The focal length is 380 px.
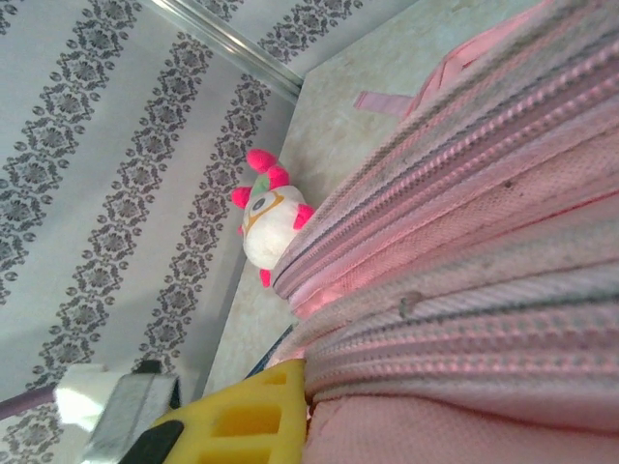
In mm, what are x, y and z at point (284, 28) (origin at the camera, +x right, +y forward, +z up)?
(-44, 667, 367)

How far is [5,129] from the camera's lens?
1.751 ft

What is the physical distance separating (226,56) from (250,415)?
0.775 metres

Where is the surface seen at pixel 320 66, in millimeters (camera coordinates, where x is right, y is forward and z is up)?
(21, 714, 320)

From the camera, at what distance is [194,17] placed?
676 mm

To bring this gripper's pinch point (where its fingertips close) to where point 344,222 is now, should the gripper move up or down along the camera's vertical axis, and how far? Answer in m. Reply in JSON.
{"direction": "up", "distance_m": 0.038}

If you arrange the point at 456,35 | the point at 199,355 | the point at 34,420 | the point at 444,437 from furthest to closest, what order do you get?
the point at 199,355
the point at 34,420
the point at 456,35
the point at 444,437

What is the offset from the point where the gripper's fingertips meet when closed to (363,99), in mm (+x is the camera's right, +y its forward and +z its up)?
(75, 446, 230)

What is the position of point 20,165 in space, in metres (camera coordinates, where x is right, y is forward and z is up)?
(-0.417, 0.543, 0.102)

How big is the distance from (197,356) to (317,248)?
65.8 centimetres

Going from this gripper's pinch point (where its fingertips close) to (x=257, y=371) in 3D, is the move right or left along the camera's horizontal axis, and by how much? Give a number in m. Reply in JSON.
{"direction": "left", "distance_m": 0.069}

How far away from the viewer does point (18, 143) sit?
1.779ft

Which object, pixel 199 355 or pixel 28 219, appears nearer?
pixel 28 219

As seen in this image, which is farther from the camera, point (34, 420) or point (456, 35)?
point (34, 420)

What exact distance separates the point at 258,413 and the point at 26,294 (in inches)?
24.47

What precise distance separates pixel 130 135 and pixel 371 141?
1.332 ft

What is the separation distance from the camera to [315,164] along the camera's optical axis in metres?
0.592

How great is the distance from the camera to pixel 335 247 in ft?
0.312

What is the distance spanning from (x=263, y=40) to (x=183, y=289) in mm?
485

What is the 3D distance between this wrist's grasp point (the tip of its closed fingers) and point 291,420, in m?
0.030

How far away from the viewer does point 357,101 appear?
0.540 metres

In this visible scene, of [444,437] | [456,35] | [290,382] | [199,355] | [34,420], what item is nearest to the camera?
[444,437]

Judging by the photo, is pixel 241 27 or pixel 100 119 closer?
pixel 100 119

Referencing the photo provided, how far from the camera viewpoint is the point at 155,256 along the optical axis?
2.132ft

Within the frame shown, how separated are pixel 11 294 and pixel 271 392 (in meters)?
0.623

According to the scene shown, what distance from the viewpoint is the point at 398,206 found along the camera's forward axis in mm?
83

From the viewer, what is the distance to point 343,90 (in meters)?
0.607
